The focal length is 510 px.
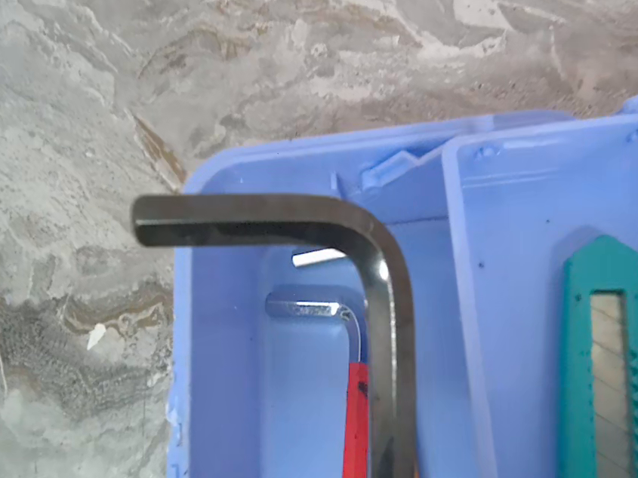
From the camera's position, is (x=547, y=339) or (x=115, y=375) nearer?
(x=547, y=339)

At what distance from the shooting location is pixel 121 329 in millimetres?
262

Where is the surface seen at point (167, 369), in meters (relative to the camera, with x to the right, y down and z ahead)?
(-0.072, 0.060, 0.250)

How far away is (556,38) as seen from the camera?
0.263 meters

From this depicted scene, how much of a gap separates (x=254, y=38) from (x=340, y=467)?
0.219 metres

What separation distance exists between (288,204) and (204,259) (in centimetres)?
10.1

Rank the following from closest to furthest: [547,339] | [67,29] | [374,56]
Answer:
[547,339], [374,56], [67,29]

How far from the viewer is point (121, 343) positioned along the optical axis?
25.9 centimetres

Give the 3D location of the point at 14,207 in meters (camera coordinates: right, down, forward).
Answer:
(-0.161, -0.014, 0.296)

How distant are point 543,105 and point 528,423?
16.9cm

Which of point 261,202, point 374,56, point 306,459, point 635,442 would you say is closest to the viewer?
point 261,202

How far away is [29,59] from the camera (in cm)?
32.5

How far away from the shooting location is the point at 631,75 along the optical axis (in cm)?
24.9

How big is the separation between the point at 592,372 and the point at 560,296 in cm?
2.5

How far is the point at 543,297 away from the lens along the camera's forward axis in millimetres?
151

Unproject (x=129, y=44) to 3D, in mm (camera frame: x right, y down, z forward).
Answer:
(-105, -102, 314)

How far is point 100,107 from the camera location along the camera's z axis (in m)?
0.305

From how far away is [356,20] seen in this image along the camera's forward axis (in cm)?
29.0

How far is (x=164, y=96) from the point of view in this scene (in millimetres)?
299

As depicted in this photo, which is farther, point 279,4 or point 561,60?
point 279,4

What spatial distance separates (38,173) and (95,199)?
3.9 cm

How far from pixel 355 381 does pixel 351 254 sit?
136 millimetres

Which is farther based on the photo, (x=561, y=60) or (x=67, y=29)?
(x=67, y=29)
